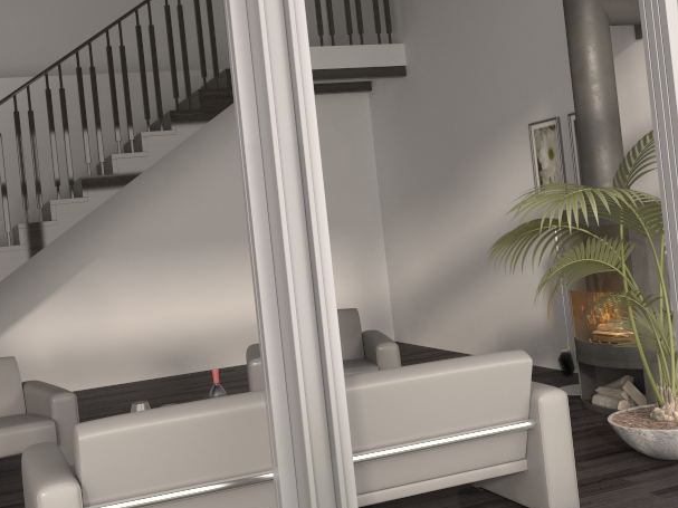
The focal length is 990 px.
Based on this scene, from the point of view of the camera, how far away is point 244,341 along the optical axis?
10.0 meters

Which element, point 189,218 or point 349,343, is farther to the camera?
point 189,218

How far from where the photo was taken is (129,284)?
31.6ft

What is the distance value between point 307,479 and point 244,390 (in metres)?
5.34

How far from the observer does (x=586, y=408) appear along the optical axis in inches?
243

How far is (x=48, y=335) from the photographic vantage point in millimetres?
9370

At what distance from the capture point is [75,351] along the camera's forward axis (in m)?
9.45

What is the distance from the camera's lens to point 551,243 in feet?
24.9

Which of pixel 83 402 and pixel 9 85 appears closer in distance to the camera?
pixel 83 402

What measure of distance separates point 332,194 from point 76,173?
2614 mm

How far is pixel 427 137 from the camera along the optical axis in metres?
9.37

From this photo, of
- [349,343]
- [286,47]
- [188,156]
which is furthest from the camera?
[188,156]

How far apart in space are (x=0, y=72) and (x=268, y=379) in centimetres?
804

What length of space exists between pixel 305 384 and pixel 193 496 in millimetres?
728

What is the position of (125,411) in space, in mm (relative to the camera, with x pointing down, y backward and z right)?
(1250, -7960, -1697)

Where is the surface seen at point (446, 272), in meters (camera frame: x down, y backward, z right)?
(0.18, -9.32, 1.01)

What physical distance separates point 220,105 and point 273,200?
6009 mm

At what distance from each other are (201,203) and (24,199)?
2.01m

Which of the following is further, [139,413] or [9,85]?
[9,85]

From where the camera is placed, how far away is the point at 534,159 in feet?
25.1

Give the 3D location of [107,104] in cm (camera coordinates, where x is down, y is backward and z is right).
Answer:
(-145, -958, -224)

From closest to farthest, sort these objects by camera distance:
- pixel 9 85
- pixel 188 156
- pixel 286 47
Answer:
pixel 286 47 < pixel 9 85 < pixel 188 156

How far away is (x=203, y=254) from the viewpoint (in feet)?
32.5
